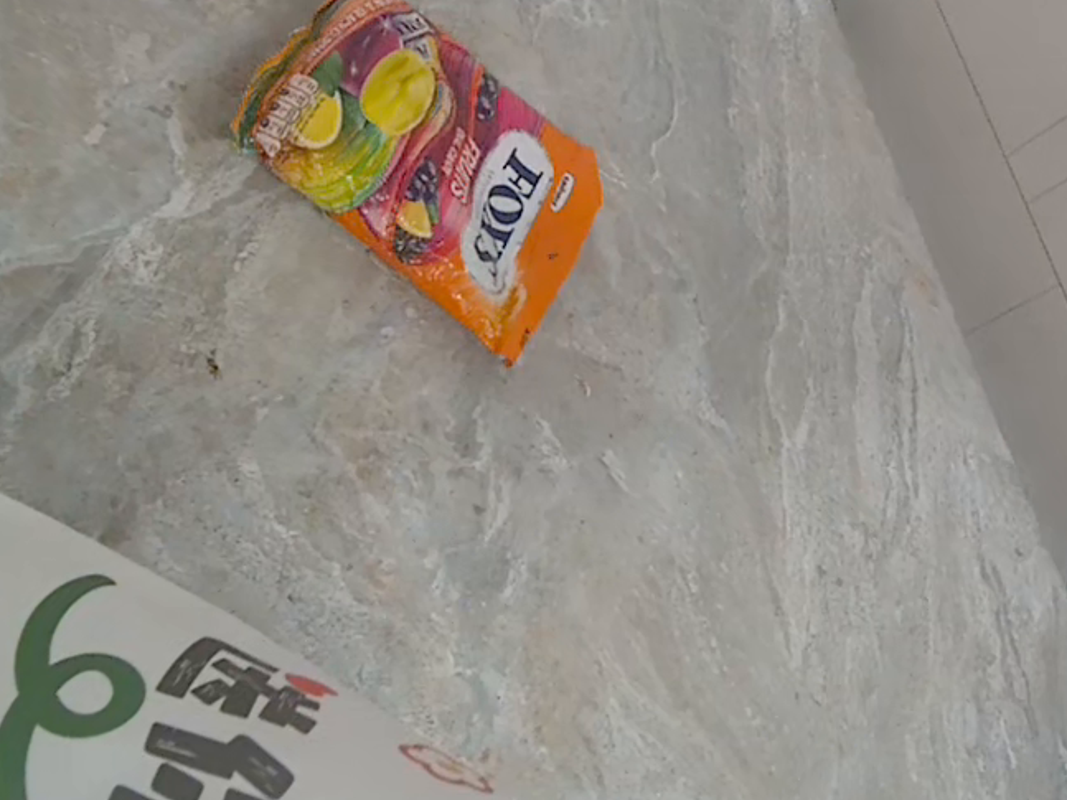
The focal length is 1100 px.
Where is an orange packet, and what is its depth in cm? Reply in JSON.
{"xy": [376, 116], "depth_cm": 50.3}
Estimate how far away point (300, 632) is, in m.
0.413
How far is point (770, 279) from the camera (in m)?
0.667
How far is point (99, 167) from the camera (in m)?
0.437
